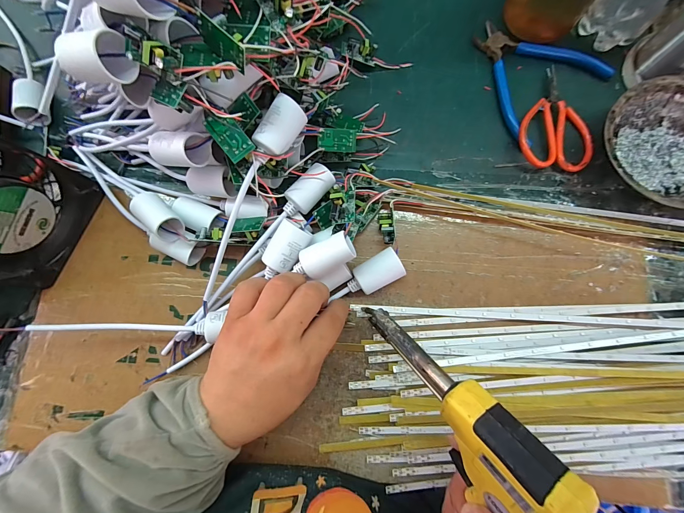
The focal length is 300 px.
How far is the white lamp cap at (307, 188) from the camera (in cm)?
27.5
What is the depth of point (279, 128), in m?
0.23
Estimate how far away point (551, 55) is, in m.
0.32
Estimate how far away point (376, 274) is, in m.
0.27
